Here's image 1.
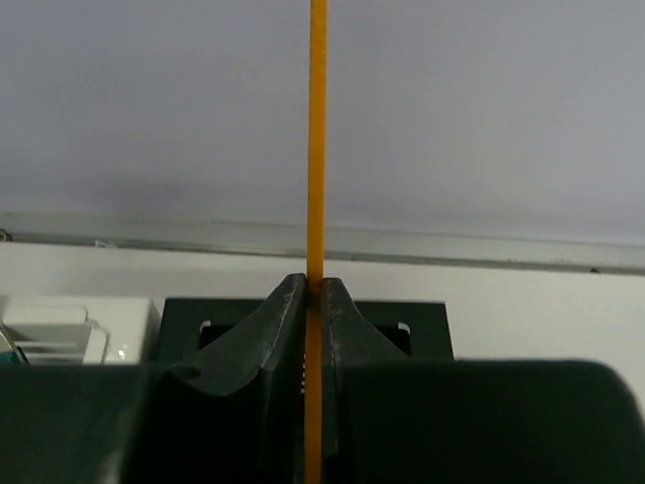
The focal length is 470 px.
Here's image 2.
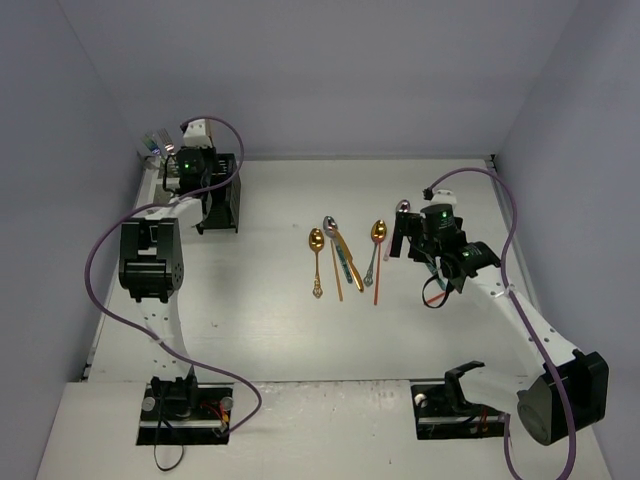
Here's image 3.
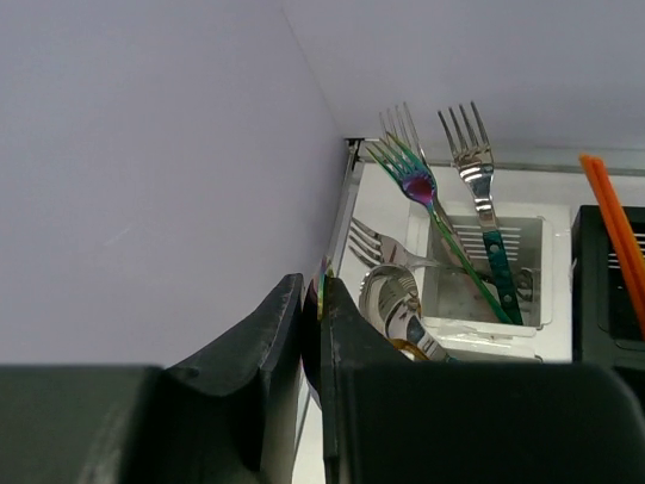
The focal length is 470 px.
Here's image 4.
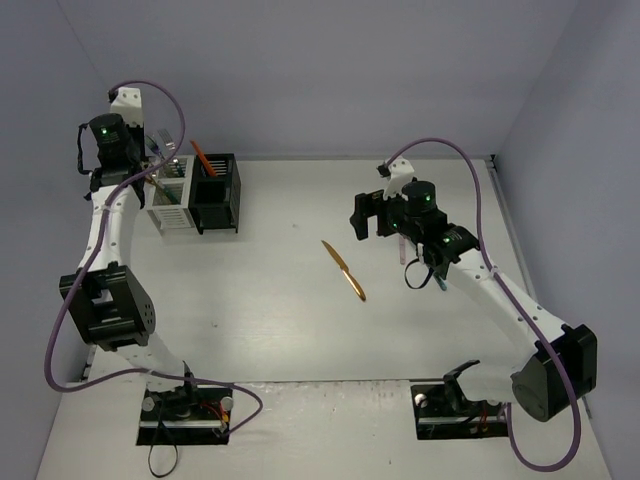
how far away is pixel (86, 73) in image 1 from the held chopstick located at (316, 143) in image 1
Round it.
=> Roughly 0.19m
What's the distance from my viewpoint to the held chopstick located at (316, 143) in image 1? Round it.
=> Roughly 0.13m
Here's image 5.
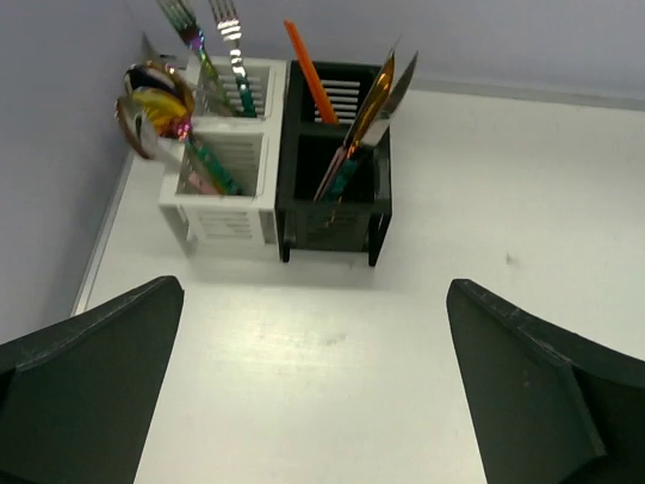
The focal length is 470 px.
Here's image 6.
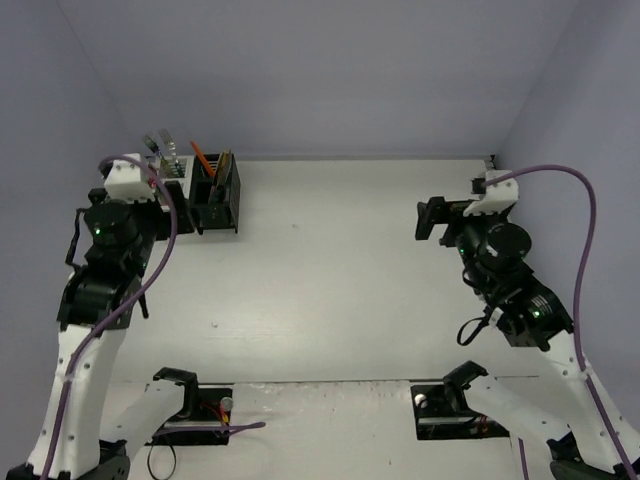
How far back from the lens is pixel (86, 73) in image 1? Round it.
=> Roughly 0.26m
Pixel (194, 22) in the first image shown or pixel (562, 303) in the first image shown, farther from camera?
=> Pixel (562, 303) in the first image shown
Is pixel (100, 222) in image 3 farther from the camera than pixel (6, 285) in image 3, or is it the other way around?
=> Pixel (100, 222) in image 3
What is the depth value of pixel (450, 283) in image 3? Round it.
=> Roughly 0.34m
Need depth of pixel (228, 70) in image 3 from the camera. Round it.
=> Roughly 0.34m
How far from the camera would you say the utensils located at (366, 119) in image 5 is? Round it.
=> Roughly 0.42m
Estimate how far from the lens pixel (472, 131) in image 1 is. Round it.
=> Roughly 0.28m
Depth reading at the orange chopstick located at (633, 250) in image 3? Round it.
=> Roughly 0.28m
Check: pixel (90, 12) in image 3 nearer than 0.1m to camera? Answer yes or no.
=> No
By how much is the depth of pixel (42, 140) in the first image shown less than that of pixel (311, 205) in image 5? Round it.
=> 0.13m
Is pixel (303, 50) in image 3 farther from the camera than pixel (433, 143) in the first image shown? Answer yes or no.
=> Yes
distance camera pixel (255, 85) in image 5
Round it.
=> Roughly 0.51m
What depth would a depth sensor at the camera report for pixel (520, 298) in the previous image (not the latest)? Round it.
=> Roughly 0.53m
